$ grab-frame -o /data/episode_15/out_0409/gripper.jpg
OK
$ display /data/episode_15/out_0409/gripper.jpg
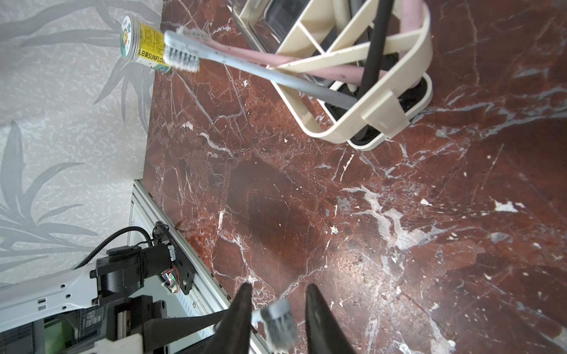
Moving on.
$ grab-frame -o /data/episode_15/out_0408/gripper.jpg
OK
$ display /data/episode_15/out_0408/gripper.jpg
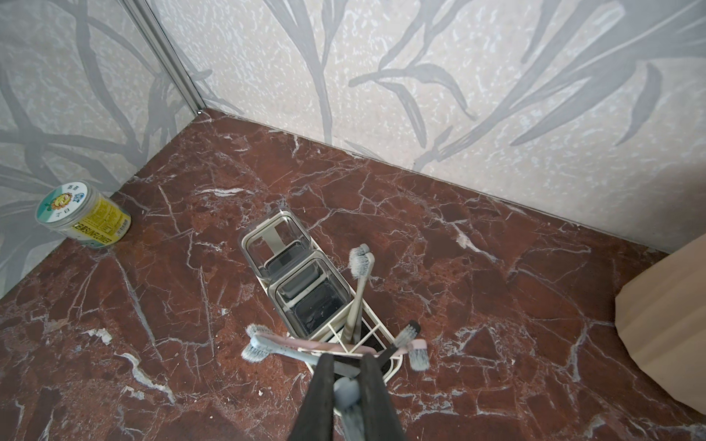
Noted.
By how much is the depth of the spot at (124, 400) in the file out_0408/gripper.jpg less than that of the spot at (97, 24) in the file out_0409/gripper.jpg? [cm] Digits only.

14.2

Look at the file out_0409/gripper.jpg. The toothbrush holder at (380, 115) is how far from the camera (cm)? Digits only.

13.3

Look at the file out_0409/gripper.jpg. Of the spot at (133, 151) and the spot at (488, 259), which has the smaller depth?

spot at (488, 259)

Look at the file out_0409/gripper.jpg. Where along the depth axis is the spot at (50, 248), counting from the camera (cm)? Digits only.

58.0

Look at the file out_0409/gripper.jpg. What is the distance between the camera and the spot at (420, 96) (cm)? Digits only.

17.0

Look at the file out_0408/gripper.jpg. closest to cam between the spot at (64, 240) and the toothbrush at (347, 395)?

toothbrush at (347, 395)

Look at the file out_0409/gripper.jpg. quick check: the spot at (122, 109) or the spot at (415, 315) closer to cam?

spot at (415, 315)

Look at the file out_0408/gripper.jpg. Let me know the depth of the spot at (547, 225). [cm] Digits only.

41.1

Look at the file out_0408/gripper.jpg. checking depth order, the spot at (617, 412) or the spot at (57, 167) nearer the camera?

spot at (617, 412)

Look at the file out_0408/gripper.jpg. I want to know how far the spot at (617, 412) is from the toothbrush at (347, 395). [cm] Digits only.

41.3

